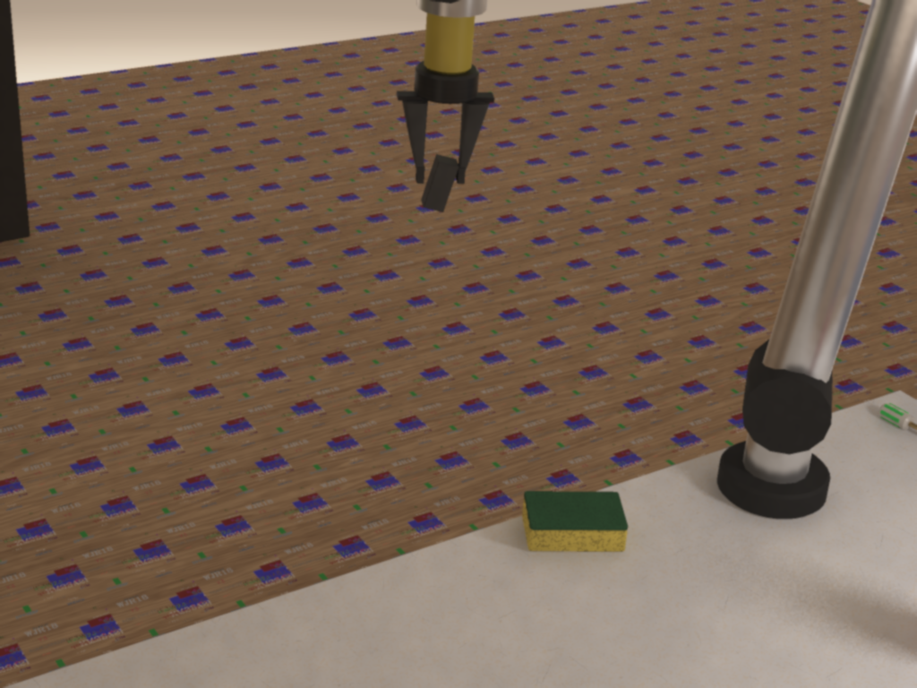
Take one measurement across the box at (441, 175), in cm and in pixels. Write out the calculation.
True span ≈ 6.5 cm
Edges: (431, 208), (448, 157)
Span in the image = √((448 − 431)² + (208 − 157)²) = 54 px
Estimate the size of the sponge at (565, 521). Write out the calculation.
True span ≈ 11.8 cm
Edges: (523, 521), (626, 521)
Span in the image = 626 − 523 = 103 px
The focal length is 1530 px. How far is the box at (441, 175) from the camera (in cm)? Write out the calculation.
Distance from the camera = focal length × true span / span in the image = 1530 × 6.5 / 54 = 184.2 cm
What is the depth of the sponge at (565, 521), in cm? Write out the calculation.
Distance from the camera = focal length × true span / span in the image = 1530 × 11.8 / 103 = 175.3 cm
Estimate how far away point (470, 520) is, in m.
3.312
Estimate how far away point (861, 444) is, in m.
1.998
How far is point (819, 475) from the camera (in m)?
1.860
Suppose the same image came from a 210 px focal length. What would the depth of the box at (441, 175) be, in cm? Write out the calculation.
Distance from the camera = focal length × true span / span in the image = 210 × 6.5 / 54 = 25.3 cm
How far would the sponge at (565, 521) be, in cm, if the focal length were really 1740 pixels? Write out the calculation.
Distance from the camera = focal length × true span / span in the image = 1740 × 11.8 / 103 = 199.3 cm
